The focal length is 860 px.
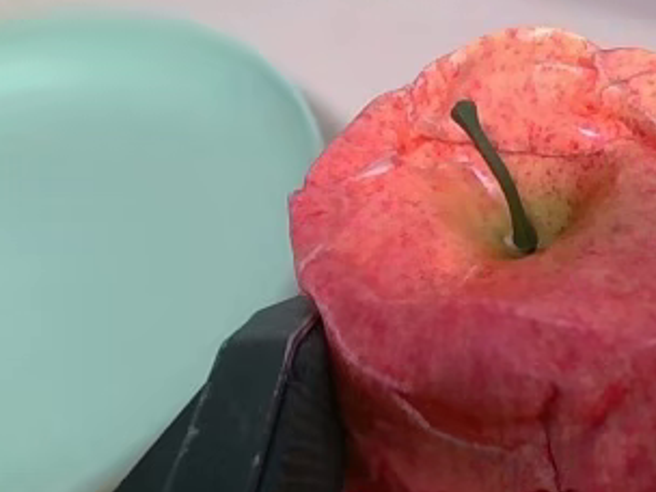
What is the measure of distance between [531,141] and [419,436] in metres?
0.038

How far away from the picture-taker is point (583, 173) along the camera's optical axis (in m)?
0.094

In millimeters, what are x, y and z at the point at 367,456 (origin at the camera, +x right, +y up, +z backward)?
(4, -22, -88)

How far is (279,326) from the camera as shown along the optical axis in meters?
0.085

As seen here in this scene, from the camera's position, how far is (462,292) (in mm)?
79

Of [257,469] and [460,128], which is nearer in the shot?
[257,469]

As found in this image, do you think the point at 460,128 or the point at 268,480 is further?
the point at 460,128

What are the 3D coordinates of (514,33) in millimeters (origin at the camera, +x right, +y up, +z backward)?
(23, 26, -103)

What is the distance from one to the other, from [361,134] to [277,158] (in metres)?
0.129

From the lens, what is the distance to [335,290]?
87mm

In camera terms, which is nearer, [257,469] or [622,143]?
[257,469]

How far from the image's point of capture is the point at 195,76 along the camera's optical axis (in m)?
0.271

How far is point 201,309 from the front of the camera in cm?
21.1

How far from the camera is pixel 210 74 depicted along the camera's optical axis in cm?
26.8

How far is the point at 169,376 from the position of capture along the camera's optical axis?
0.196 metres

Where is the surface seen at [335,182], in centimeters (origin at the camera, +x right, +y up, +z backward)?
(0.1, 0.8, -10.2)

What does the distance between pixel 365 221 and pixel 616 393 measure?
3.4 centimetres

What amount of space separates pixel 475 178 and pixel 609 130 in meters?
0.016

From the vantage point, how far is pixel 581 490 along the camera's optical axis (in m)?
0.077

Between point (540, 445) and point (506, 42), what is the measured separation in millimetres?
51
